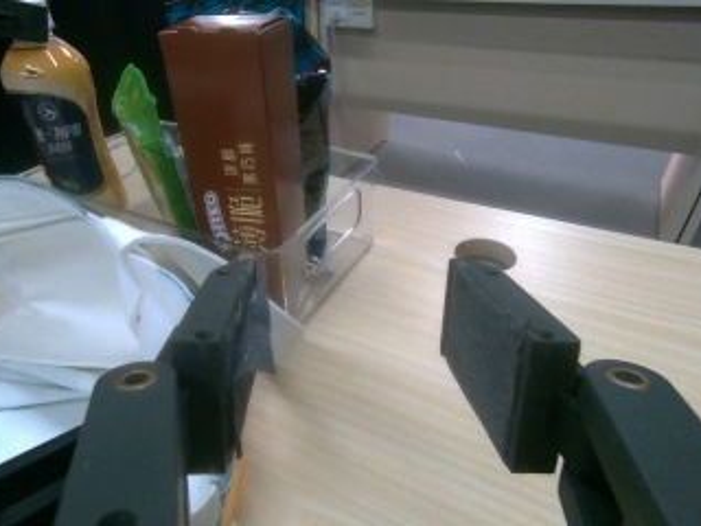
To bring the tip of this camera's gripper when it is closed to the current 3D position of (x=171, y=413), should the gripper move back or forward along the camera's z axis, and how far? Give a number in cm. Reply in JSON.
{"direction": "back", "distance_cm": 5.4}

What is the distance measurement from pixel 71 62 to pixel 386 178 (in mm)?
1738

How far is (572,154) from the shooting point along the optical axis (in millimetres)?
2181

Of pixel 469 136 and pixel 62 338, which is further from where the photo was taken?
pixel 469 136

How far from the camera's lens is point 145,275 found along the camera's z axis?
0.579 feet

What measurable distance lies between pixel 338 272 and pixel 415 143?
2028 mm

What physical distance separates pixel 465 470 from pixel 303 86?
237mm

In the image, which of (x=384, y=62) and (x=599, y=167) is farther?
(x=599, y=167)

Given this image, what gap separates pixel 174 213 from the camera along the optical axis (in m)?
0.296

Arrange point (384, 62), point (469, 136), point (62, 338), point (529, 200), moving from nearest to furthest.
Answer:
point (62, 338), point (384, 62), point (529, 200), point (469, 136)

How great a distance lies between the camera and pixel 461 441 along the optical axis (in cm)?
26.3

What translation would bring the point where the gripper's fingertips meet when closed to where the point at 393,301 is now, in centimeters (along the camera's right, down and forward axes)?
(3.2, 2.2, 24.4)

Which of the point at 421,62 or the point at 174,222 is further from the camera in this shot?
the point at 421,62

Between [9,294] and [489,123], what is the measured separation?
149.0 centimetres

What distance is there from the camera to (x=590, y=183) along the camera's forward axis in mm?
1964

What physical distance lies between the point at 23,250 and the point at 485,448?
0.296m

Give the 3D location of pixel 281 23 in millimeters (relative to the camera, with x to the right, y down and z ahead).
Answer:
(-35, -122, 239)

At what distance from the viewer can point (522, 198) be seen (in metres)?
1.865

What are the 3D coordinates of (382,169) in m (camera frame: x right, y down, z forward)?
(0.131, -0.400, 2.071)

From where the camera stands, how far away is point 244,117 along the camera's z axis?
241 millimetres

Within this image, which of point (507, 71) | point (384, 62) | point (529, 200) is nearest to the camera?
point (507, 71)

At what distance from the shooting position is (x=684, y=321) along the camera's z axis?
1.104 ft

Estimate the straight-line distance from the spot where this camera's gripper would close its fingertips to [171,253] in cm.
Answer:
10.0

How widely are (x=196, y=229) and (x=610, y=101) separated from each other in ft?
4.620

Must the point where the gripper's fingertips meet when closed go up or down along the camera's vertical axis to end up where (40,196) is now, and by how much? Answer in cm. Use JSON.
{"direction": "up", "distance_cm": 4.0}

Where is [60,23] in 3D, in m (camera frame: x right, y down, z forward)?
(-0.788, -0.653, 1.221)

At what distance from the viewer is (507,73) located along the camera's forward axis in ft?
4.755
